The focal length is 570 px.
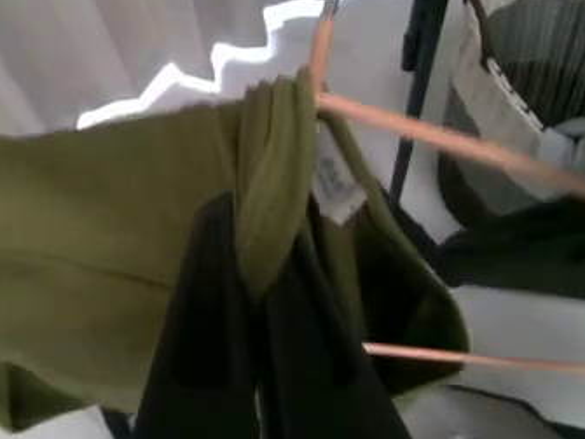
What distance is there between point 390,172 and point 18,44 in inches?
33.25

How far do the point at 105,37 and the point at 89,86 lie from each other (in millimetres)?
143

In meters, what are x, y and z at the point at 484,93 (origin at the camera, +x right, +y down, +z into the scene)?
(0.285, -0.190, 0.921)

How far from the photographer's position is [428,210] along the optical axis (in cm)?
128.0

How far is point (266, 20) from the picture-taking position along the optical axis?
1475mm

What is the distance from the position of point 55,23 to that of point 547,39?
0.997 meters

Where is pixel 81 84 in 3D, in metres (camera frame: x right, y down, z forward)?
(-0.503, -0.324, 1.304)

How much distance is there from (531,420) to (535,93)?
2.376ft

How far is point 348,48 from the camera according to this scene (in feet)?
4.926

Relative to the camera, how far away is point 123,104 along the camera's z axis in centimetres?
140.5

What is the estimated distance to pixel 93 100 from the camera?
1.362m

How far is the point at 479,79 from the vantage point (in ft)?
3.020

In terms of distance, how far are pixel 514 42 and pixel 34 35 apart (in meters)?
0.979

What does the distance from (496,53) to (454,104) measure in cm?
24.7

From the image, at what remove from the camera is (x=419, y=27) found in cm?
81.6

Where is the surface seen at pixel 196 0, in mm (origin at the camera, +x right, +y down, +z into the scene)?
(-219, -501, 1288)

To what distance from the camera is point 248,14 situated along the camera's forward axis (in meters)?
1.399

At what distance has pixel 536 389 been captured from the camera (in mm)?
1097
